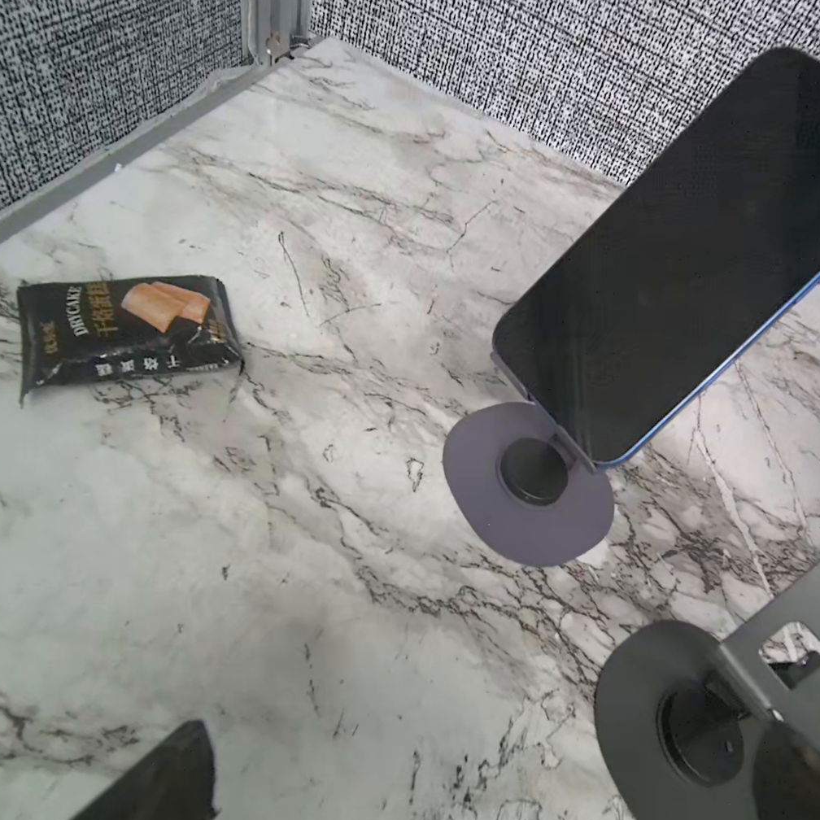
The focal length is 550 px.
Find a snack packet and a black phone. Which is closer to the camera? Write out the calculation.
Snack packet: at (140, 327), depth ≈ 21.3 cm
Black phone: at (796, 160), depth ≈ 18.3 cm
Depths: 18.3 < 21.3
Closer to the camera: black phone
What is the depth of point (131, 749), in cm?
15.9
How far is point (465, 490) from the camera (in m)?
0.239
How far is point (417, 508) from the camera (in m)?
0.229
